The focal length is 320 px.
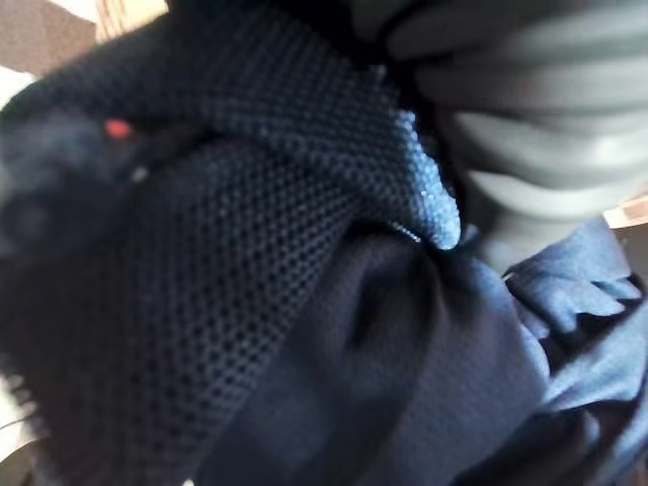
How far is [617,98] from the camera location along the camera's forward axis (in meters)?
0.04

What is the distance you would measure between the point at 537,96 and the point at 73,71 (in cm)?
6.6

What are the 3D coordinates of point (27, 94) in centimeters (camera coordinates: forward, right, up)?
(4.2, -4.1, 2.3)

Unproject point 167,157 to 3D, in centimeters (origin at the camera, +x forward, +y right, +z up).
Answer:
(4.9, -2.5, 1.6)

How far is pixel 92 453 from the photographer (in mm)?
40

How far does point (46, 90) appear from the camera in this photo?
0.140 ft

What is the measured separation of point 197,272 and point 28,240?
0.077ft

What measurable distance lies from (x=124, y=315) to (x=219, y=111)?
0.03 m

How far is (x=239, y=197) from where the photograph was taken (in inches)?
2.04

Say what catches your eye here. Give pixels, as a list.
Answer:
- blue fabric (304, 304)

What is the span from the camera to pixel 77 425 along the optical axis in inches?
1.59

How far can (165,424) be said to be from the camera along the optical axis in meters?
0.04

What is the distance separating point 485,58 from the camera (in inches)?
1.82

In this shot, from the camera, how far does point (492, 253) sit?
67mm
